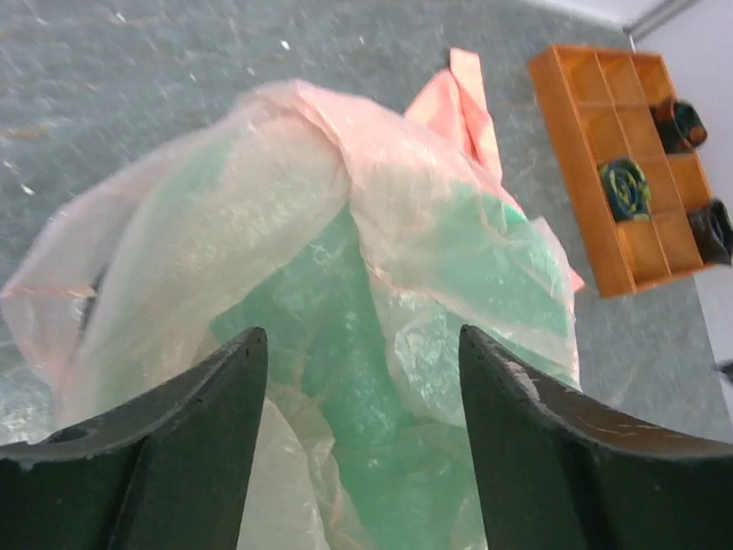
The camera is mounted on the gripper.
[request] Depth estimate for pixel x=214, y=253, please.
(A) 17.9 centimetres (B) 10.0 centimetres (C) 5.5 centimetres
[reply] A
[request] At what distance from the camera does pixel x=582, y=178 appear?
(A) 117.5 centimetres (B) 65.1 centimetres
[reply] B
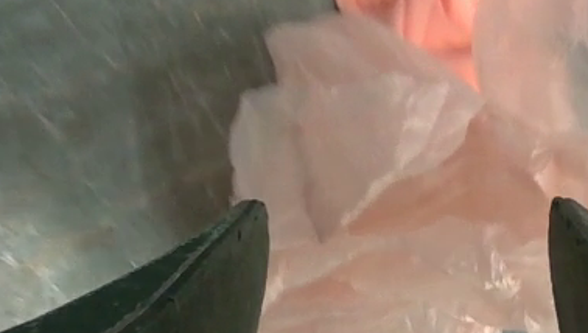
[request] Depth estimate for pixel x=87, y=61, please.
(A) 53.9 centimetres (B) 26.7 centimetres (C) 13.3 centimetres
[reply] B
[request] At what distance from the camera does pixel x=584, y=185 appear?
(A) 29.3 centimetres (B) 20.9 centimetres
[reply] B
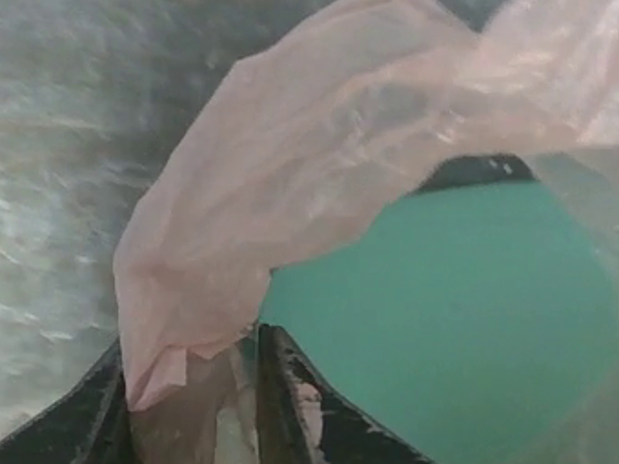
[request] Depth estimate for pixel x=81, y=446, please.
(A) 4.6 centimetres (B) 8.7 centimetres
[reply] B
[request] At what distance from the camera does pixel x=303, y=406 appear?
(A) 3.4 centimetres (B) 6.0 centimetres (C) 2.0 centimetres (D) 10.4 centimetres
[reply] D
